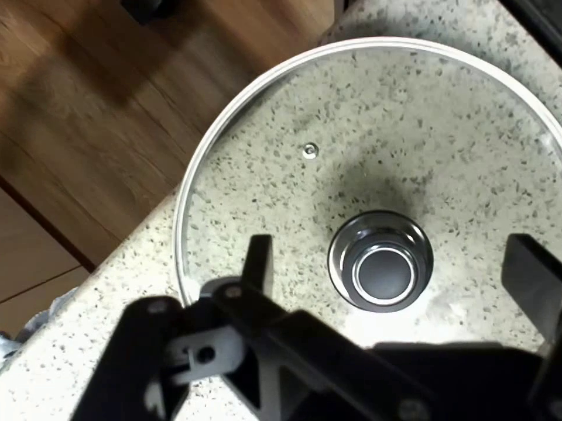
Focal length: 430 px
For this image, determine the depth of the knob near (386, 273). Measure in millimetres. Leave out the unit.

222

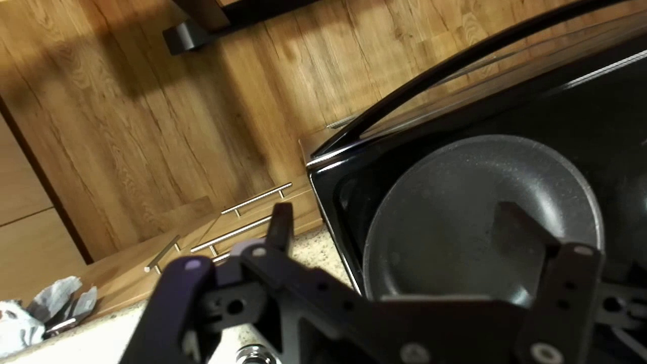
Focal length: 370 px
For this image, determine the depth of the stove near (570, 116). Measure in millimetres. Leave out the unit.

458

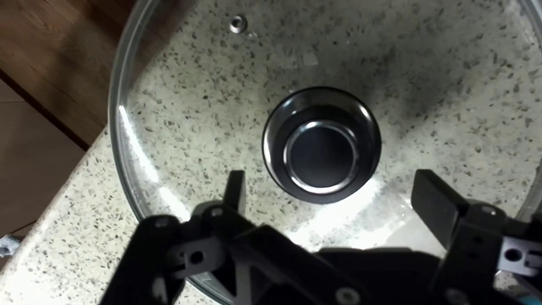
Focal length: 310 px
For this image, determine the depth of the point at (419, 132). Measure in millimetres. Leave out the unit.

185

